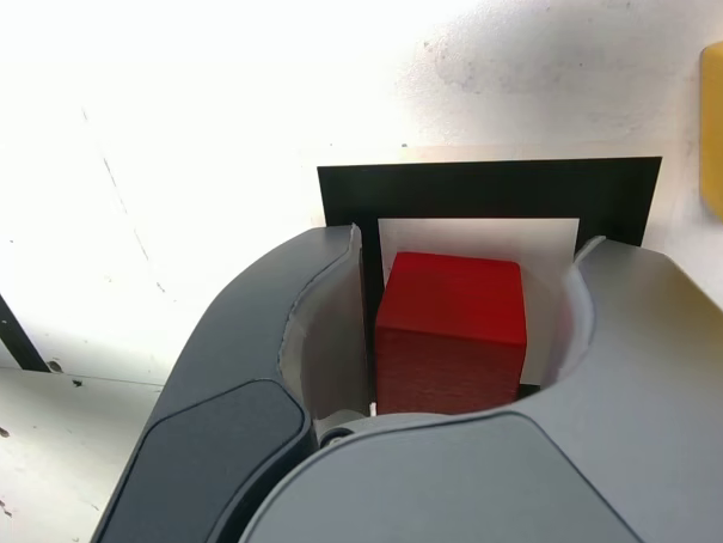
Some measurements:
Distance between point x=34, y=213 and point x=110, y=361 please
I need it in inches. Roughly is fine.
Straight line: 3 inches.
Point x=599, y=28 closer than point x=34, y=213? Write 1 for yes and 0 for no.
1
Is the camera closer to point x=681, y=92 than to point x=84, y=218? Write 1 for yes and 0 for no.
1
What depth does the camera see point x=110, y=361 at? I need it in inches. Roughly is fine.
Estimated at 9 inches.
What's the camera's distance to point x=496, y=23? I need it in inches. Roughly is fine.
Its depth is about 5 inches.
